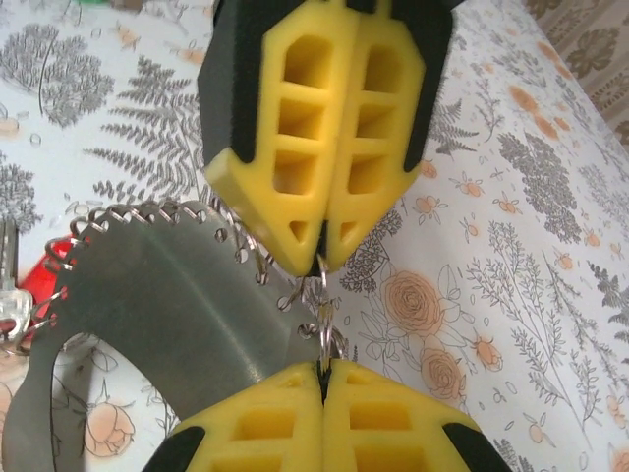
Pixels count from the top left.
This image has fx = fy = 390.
Would shoving the red key at (42,281) leftward bring it closer to the middle of the picture?
no
Splitting the photo down the middle, which half would be wrong to throw away if the red key at (42,281) is needed, right or left?
left
Sorting the image centre and the pale key at (10,295) by x ascending, which comes first, the object or the centre?
the object
